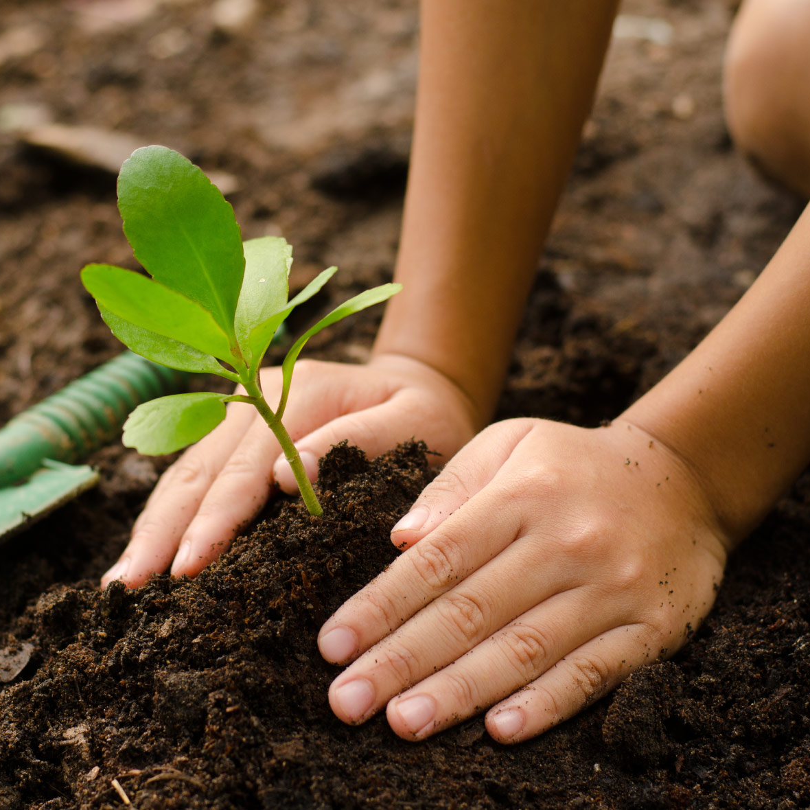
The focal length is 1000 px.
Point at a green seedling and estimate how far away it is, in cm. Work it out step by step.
Pixel: (202, 302)
Edge pixels: (146, 146), (312, 513)
Apparent span = sqrt((312 - 146)**2 + (513 - 146)**2) = 403 px
Physical span ~ 10.4 cm
Distance = focal length * physical span / apparent span = 1000 * 10.4 / 403 = 25.8 cm
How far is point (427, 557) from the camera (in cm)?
29.7
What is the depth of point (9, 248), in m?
0.592
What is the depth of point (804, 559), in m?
0.348
